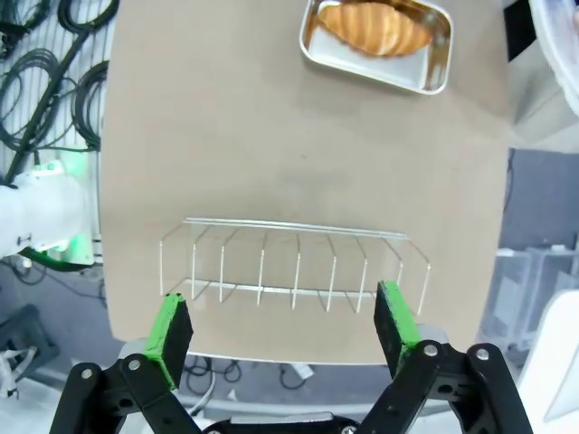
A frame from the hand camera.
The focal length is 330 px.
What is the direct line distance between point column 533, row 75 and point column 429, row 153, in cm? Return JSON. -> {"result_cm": 21.2}
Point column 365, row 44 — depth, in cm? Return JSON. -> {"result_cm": 36.5}
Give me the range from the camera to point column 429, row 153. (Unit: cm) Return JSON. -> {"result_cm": 41.1}
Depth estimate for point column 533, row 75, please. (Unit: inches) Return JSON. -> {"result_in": 13.8}
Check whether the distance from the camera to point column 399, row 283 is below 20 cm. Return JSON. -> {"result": false}
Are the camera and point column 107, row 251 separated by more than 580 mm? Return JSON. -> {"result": false}
